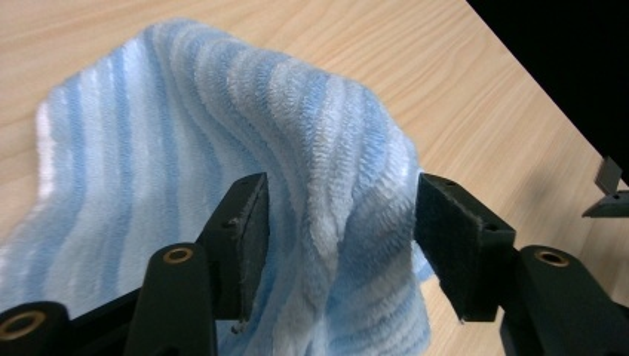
Answer this for the image: the towel at pixel (184, 111) closer to the camera than the spot at (67, 281)? No.
please estimate depth for the spot at (33, 208)
Roughly is fine. 0.14 meters.
I'd like the distance from the camera to the spot at (181, 119). Roughly is fine. 0.16 meters.
In terms of distance to the camera, which is greater: the spot at (290, 294) or the spot at (76, 36)? The spot at (76, 36).
The spot at (160, 196) — depth? Roughly is fine. 0.15 meters.
So how far away from us is the spot at (244, 192) in this picture? Roughly is fine. 0.09 meters.
